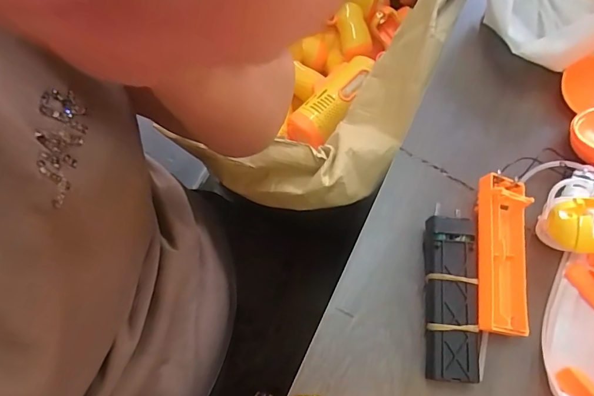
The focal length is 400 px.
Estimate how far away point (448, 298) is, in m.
0.265
